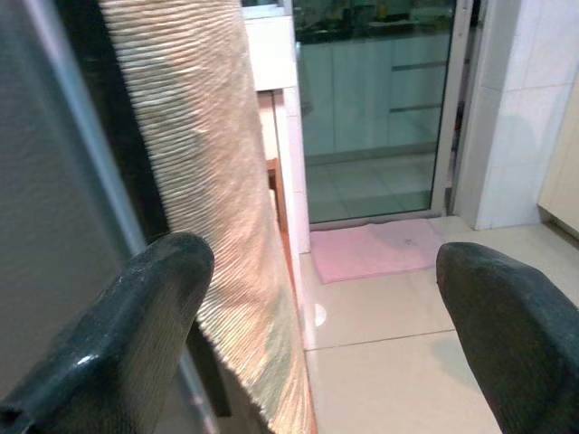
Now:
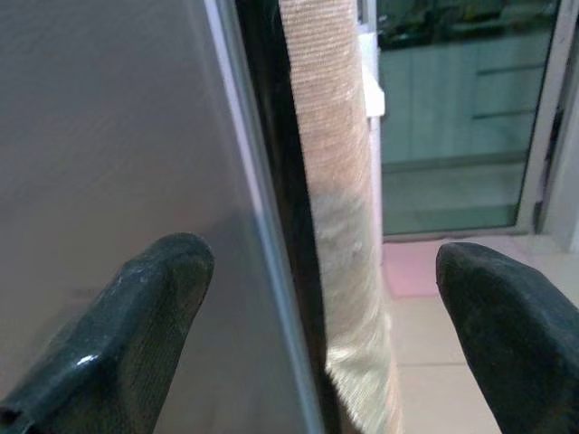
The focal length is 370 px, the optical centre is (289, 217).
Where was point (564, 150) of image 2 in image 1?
[467, 139]
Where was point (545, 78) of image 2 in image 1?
[449, 73]
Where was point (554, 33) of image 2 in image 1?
[453, 32]
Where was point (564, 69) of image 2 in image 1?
[463, 65]
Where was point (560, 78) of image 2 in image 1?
[460, 73]
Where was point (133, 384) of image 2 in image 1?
on the gripper
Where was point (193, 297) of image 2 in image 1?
on the gripper
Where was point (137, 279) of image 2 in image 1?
on the gripper
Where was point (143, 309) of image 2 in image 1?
on the gripper
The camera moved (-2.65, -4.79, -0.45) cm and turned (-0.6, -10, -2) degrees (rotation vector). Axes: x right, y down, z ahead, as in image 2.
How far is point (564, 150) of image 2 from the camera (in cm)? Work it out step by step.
In image 1: (467, 139)
Lens distortion: small
Corrected for the turn = (467, 139) rotated by (0.6, 10, 2) degrees = (558, 134)
Disparity in y = 134 - 150 = -16 px
Pixels from centre = 134 - 217 = -83 px
Depth = (focal length · move down - pixels from centre · move ahead) / disparity = (370 · (-4.79) - (-83) · (-0.45)) / (-16) = (-1772.3 - 37.35) / (-16) = -1809.65 / (-16) = 113.1 cm
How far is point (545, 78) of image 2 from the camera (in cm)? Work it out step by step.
In image 1: (449, 73)
Lens distortion: small
Corrected for the turn = (449, 73) rotated by (0.6, 10, 2) degrees = (540, 61)
Disparity in y = 61 - 78 = -17 px
Pixels from centre = 61 - 217 = -156 px
Depth = (focal length · move down - pixels from centre · move ahead) / disparity = (370 · (-4.79) - (-156) · (-0.45)) / (-17) = (-1772.3 - 70.2) / (-17) = -1842.5 / (-17) = 108.4 cm
